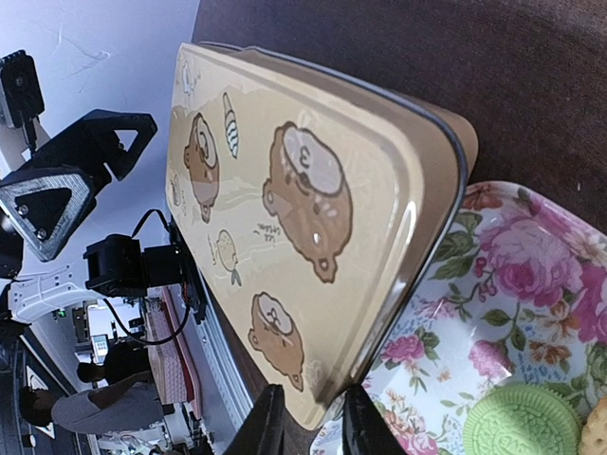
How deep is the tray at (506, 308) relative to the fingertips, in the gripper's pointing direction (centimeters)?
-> 0.6cm.
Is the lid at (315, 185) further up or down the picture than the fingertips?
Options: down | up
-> up
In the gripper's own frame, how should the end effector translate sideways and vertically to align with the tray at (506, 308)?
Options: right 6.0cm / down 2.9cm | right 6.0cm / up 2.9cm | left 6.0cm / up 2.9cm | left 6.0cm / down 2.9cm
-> right 6.0cm / up 2.9cm
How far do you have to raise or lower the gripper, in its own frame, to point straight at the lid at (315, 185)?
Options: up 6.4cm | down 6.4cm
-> up 6.4cm
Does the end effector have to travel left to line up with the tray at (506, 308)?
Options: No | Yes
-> No
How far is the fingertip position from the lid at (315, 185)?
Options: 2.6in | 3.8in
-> 2.6in
